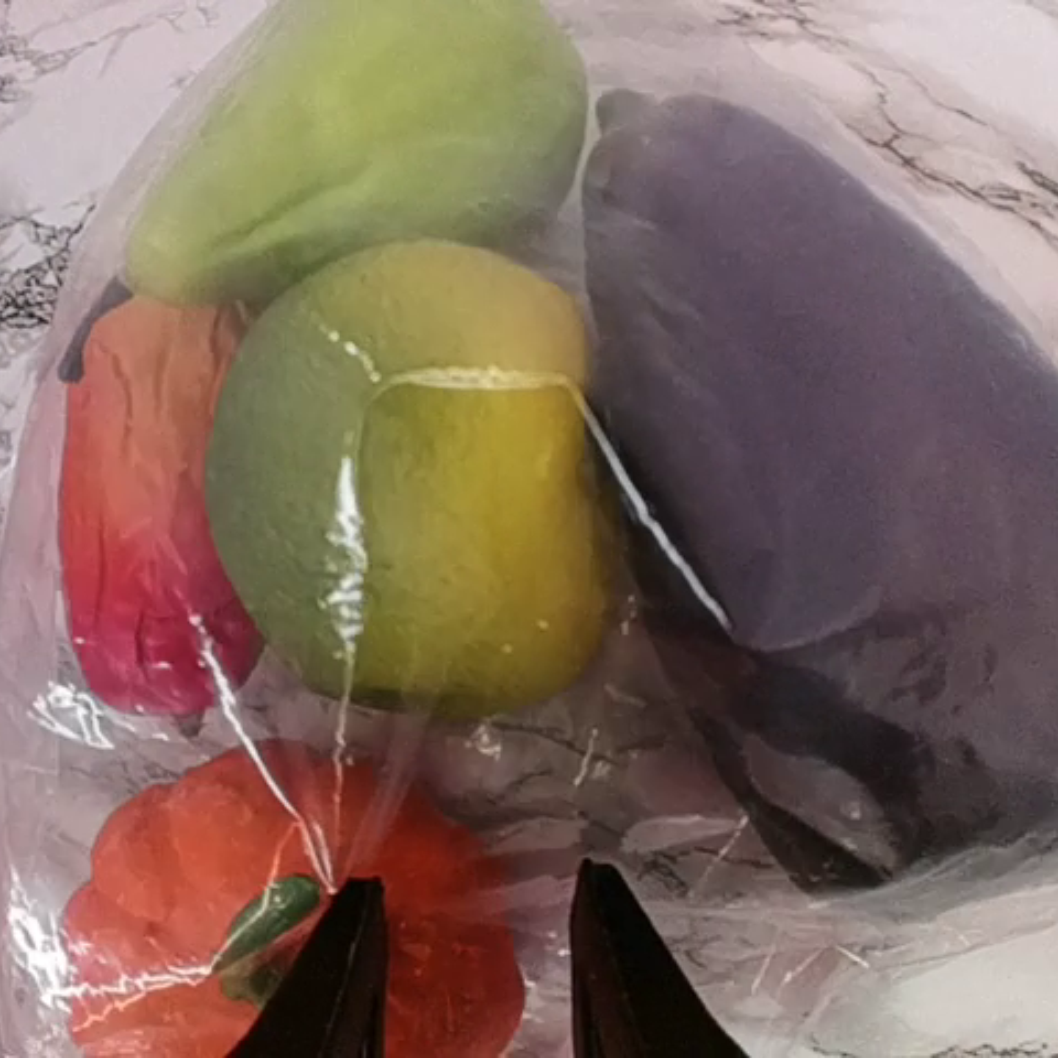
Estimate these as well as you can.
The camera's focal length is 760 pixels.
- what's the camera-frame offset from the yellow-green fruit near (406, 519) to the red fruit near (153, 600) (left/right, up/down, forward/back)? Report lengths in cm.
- left 4.6 centimeters, down 1.4 centimeters and forward 3.1 centimeters
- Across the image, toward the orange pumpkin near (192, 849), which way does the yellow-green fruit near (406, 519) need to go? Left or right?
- left
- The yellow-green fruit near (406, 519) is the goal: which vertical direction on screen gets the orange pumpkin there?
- up
